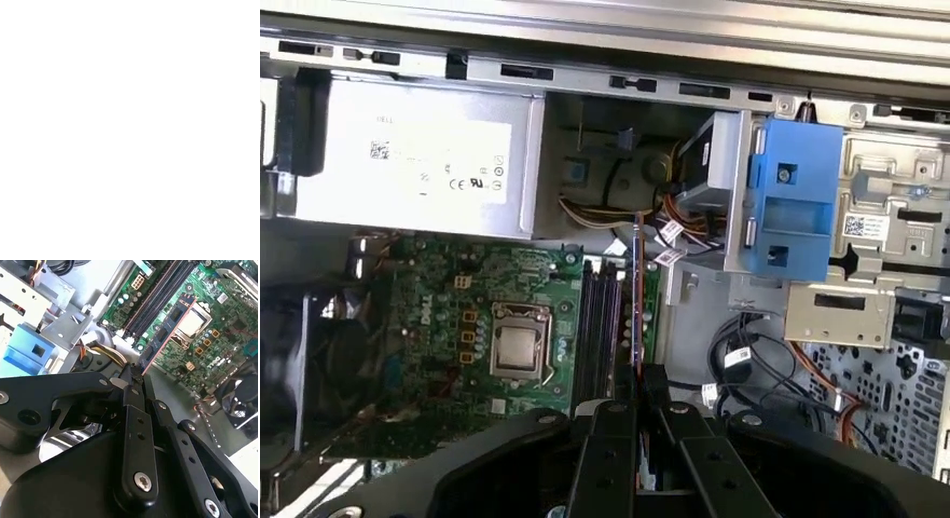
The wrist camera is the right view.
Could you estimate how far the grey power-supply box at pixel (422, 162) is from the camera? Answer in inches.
Relative to the camera, the grey power-supply box at pixel (422, 162) sits at a depth of 9.0in.

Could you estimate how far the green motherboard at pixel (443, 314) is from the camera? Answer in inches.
Relative to the camera, the green motherboard at pixel (443, 314) sits at a depth of 14.6in.

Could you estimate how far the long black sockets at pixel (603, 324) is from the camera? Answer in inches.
Relative to the camera, the long black sockets at pixel (603, 324) sits at a depth of 14.6in.

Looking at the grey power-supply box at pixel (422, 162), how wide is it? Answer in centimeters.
In reality, the grey power-supply box at pixel (422, 162) is 7.7cm wide.

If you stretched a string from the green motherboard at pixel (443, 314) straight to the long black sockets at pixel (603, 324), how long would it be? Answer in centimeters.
As the crow flies, the green motherboard at pixel (443, 314) to the long black sockets at pixel (603, 324) is 13.9cm.

